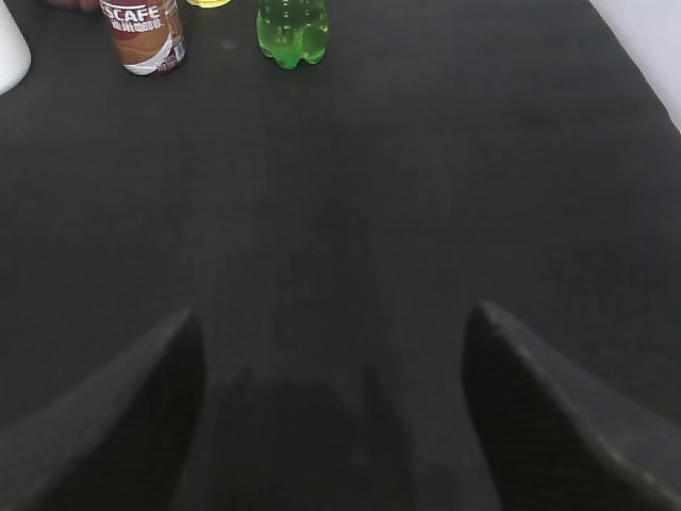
Question: From where this photo was taken, how far away is point (279, 161)?
Answer: 36.5 centimetres

Question: Depth reading at point (311, 491)?
Answer: 23.5 centimetres

Question: 5 centimetres: is point (600, 418) farther than that from the camera? Write 1 for yes and 0 for no.
Answer: 1

Question: Point (322, 355): less than 13 centimetres from camera? Write 1 for yes and 0 for no.
Answer: 0

Question: Looking at this photo, what's the depth of point (242, 15)?
Answer: 48.4 centimetres

Question: Measure how far point (600, 418) and point (311, 491) are from each other.
Answer: 19.2 centimetres

Question: Could you estimate how far point (75, 268) is from the camera?
Answer: 30.8 centimetres

Question: What's the as-the-crow-flies distance from point (432, 99) to point (242, 15)?
Answer: 20.4 centimetres

